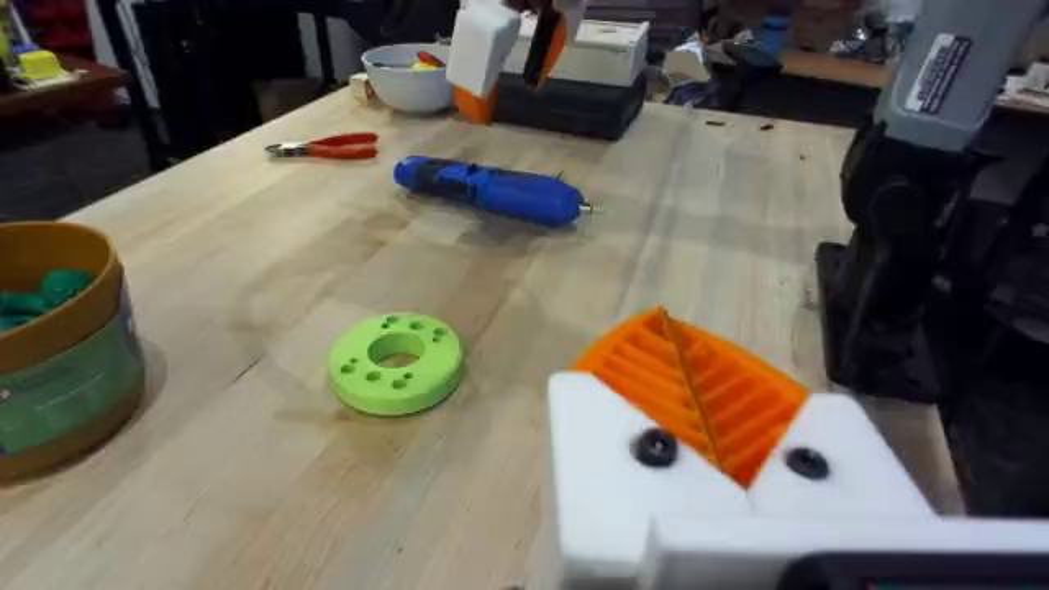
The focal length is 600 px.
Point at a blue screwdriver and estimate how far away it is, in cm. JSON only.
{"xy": [533, 197], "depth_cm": 56.9}
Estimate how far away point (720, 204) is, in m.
0.646
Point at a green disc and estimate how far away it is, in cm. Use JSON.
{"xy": [410, 341], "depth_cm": 41.8}
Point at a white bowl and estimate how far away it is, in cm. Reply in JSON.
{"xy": [413, 90], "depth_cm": 80.4}
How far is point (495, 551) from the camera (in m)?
0.307
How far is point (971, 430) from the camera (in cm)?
145.5
